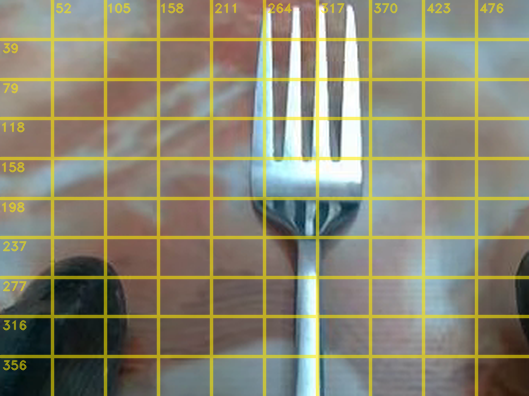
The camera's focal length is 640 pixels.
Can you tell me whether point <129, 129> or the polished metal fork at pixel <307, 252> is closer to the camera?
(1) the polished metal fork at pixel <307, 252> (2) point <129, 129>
1
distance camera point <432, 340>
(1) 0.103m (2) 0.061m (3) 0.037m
1
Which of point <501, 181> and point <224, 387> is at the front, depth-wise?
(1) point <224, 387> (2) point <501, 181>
1
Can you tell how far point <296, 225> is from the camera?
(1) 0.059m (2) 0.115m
2
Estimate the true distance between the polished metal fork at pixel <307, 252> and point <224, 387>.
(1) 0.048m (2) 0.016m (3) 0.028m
3
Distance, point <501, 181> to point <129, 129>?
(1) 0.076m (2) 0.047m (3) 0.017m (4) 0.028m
1
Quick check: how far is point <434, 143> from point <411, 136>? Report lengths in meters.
0.005m
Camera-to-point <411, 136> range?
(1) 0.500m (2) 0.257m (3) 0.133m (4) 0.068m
3
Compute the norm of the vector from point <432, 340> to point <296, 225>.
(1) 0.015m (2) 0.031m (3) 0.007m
2
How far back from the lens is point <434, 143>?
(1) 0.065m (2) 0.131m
2
